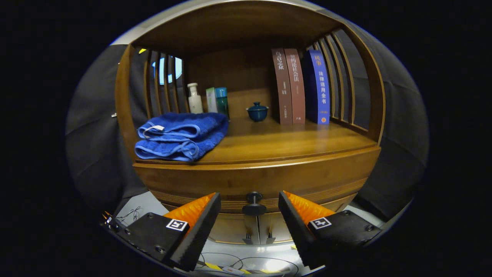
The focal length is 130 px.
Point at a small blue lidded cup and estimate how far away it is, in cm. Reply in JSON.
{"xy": [257, 112], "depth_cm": 36.4}
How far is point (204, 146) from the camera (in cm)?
20.0
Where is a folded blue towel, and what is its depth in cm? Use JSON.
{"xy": [180, 136], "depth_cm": 19.2}
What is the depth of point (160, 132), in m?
0.204
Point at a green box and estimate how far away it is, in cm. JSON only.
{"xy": [210, 100], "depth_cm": 37.7}
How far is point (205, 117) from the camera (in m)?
0.248
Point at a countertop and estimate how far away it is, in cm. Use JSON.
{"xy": [285, 144], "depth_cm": 21.7}
